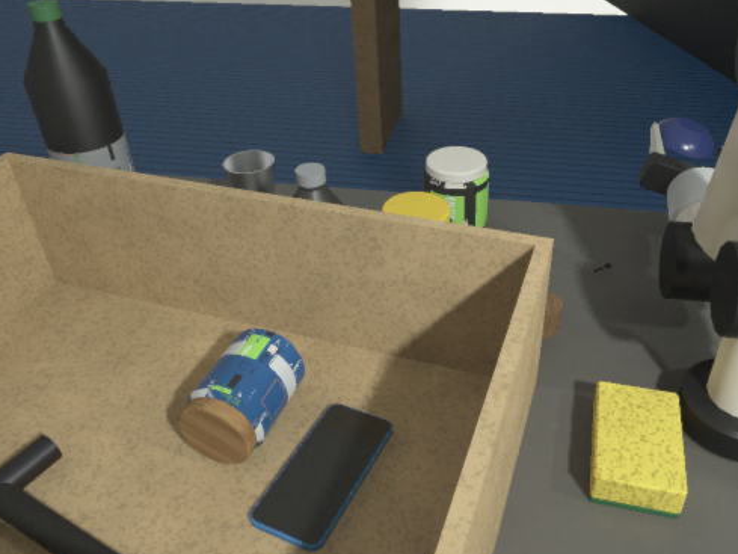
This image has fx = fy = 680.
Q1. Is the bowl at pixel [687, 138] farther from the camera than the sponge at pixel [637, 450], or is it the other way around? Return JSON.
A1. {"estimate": "bowl"}

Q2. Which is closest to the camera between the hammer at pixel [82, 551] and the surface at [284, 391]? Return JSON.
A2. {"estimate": "hammer at pixel [82, 551]"}

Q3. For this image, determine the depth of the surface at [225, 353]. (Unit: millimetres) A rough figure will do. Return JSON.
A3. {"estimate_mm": 634}

